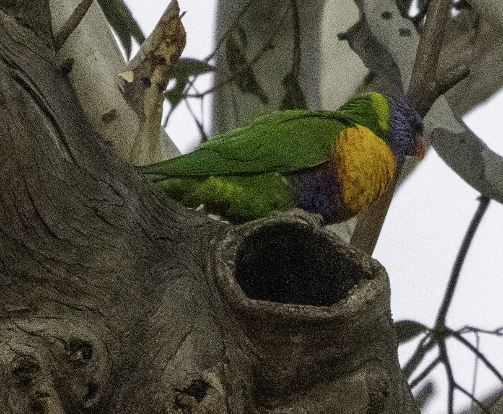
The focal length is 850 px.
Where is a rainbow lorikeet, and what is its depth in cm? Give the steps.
Location: (296, 160)
Endpoints: (162, 188), (421, 134)
Apparent span = √((421 - 162)² + (188 - 134)²) = 265 px
True span ≈ 20.5 cm
Depth = focal length · true span / apparent span = 850 · 20.5 / 265 = 65.8 cm
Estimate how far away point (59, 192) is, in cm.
48.0
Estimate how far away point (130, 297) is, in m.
0.487
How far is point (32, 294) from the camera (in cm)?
47.3
